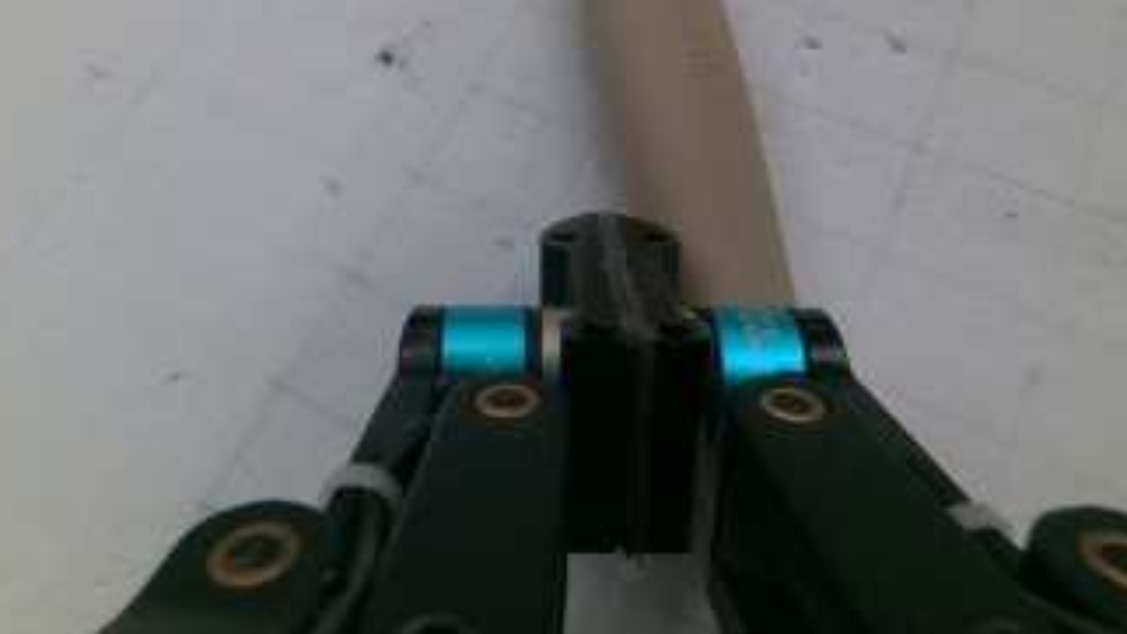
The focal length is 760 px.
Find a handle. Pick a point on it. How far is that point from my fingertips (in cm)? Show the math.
Where the fingertips would meet: at (593, 295), depth ≈ 11.4 cm
Handle: at (691, 159), depth ≈ 9.4 cm
Ahead = object depth - fingertip depth = 9.4 - 11.4 = -2.0 cm
Right of the fingertips ≈ 1.1 cm
Down from the fingertips ≈ -1.8 cm
Total distance = sqrt(ahead^2 + right^2 + down^2) = sqrt((-2.0)^2 + 1.1^2 + (-1.8)^2) = 2.9 cm
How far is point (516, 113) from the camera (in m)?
0.13
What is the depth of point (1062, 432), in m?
0.10
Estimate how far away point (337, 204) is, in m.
0.13
